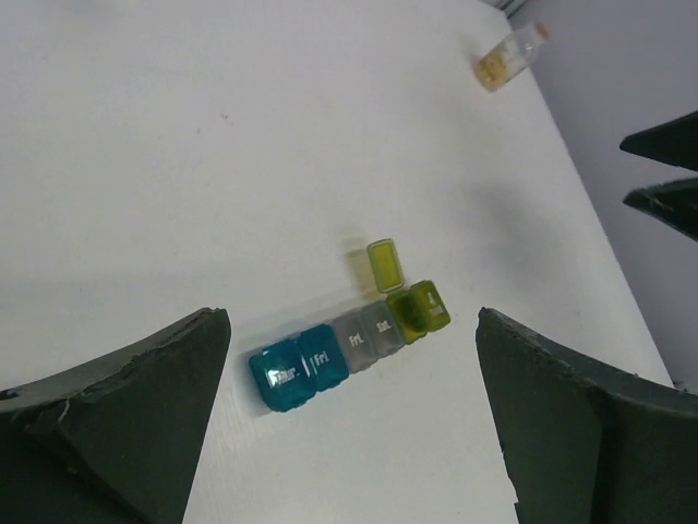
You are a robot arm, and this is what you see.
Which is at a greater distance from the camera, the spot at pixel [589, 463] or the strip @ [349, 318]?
the strip @ [349, 318]
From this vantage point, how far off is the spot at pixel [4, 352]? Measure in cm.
approx. 20.3cm
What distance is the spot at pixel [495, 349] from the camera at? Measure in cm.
approx. 12.7cm
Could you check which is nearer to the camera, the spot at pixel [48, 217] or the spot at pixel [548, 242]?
the spot at pixel [48, 217]
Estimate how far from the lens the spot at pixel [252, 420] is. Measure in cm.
approx. 26.0cm
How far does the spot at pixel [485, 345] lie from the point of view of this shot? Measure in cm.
approx. 13.7cm
